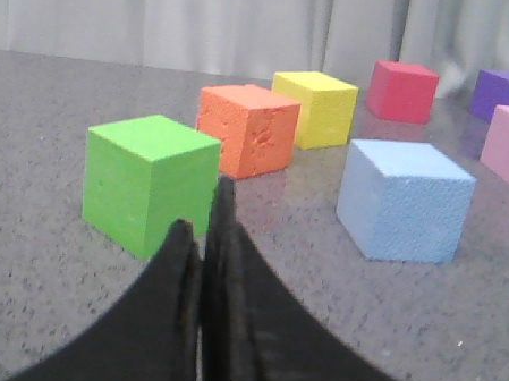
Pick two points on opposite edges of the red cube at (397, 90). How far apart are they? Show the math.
Actual size ~ 7.6 cm
Endpoints: (370, 85), (433, 98)
Apparent size = sqrt((433 - 370)**2 + (98 - 85)**2) = 64 px
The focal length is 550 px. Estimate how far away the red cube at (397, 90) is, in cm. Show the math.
Depth = focal length * actual size / apparent size = 550 * 7.6 / 64 = 65.3 cm
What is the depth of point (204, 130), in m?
0.469
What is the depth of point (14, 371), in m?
0.233
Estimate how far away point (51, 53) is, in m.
0.770
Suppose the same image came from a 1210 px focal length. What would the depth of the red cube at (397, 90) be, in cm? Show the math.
Depth = focal length * actual size / apparent size = 1210 * 7.6 / 64 = 143.7 cm
